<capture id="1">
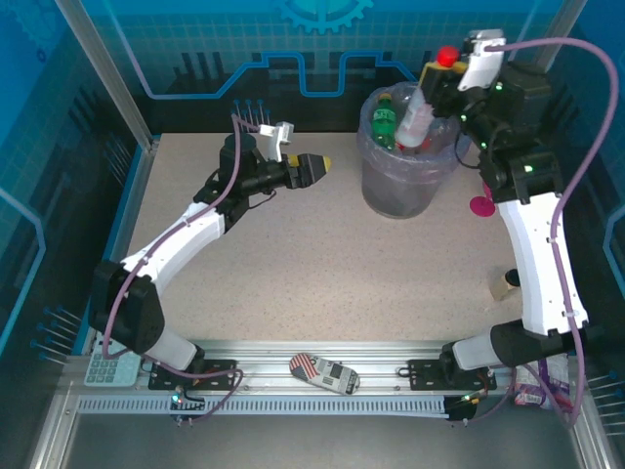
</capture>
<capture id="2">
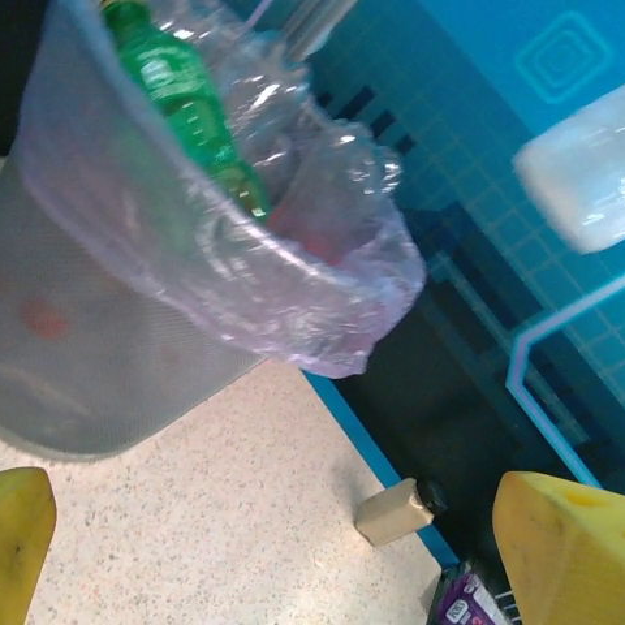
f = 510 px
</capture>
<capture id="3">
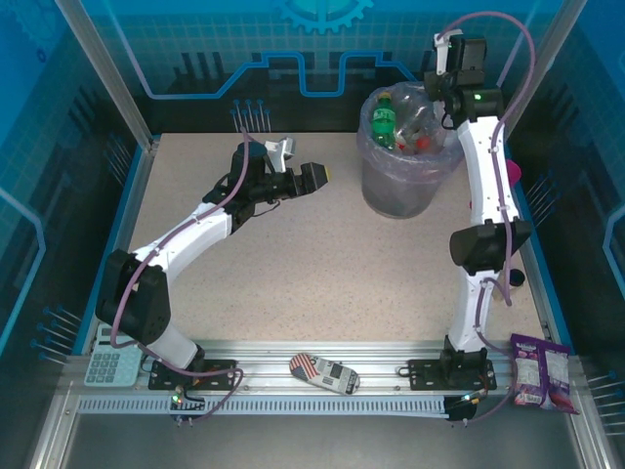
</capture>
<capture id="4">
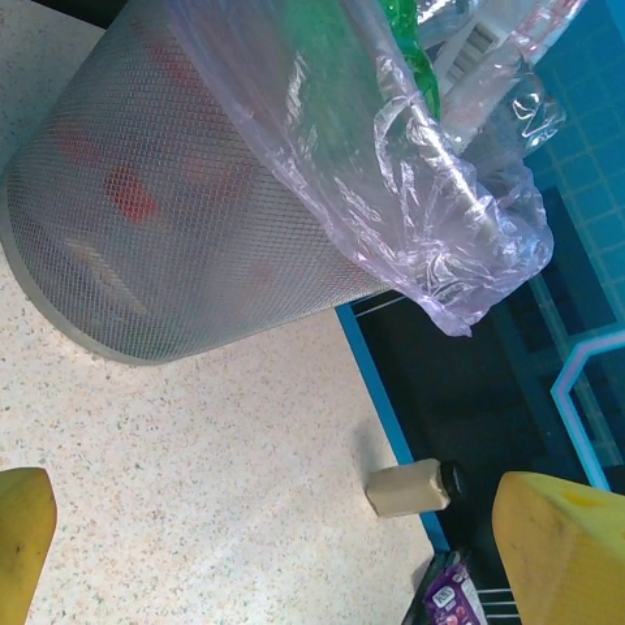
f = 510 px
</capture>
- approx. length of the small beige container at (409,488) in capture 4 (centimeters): 11.0
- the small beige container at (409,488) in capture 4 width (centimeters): 5.4
